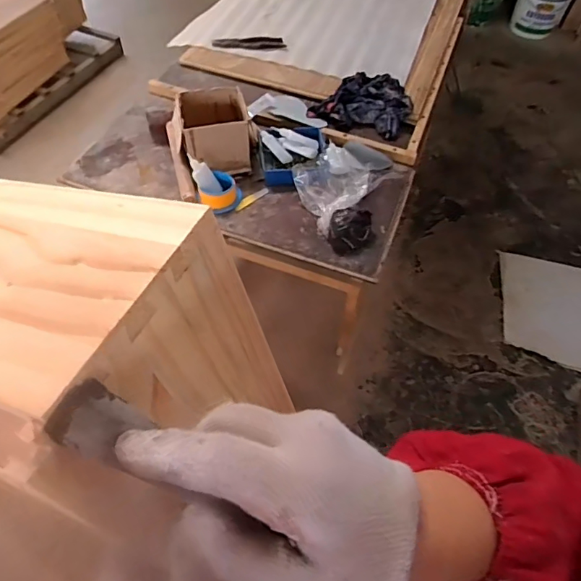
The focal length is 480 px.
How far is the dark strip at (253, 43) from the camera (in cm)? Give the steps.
Endpoints: (211, 44), (285, 44)
Actual size ~ 20.2 cm
Apparent size = 285 - 211 = 74 px
Depth = focal length * actual size / apparent size = 480 * 20.2 / 74 = 131.0 cm
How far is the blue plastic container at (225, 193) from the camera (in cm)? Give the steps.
Endpoints: (199, 189), (230, 212)
Actual size ~ 7.9 cm
Apparent size = sqrt((230 - 199)**2 + (212 - 189)**2) = 39 px
Depth = focal length * actual size / apparent size = 480 * 7.9 / 39 = 97.2 cm
